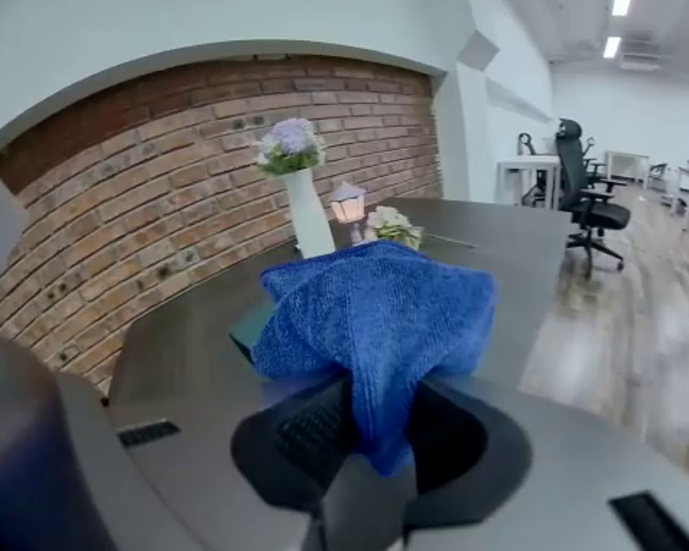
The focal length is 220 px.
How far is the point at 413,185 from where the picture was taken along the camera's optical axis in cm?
115.4

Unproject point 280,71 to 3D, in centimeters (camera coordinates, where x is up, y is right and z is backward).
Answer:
(73.4, -26.5, -61.2)

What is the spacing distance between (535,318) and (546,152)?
3.878 m

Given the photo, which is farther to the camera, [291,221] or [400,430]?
[291,221]

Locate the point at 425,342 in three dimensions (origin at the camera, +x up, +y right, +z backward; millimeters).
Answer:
(-30, 35, -90)

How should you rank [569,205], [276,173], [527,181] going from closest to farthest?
1. [276,173]
2. [569,205]
3. [527,181]

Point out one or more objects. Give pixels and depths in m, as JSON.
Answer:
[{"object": "box", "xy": [249, 323], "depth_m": 0.304}, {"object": "cloth", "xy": [377, 312], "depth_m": 0.093}]

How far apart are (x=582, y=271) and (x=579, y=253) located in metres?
0.326

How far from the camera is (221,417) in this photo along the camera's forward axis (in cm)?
25.3

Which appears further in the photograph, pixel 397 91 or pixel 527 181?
pixel 527 181

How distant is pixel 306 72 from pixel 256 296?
0.843 metres

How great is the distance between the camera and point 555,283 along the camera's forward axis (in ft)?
0.873

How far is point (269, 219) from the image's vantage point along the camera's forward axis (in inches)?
30.73

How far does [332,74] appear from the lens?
0.712m

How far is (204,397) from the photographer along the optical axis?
0.945 feet

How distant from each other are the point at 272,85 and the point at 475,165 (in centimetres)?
123.0

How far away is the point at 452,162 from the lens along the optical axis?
46.01 inches

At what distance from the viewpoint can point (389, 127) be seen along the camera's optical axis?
94.6 cm
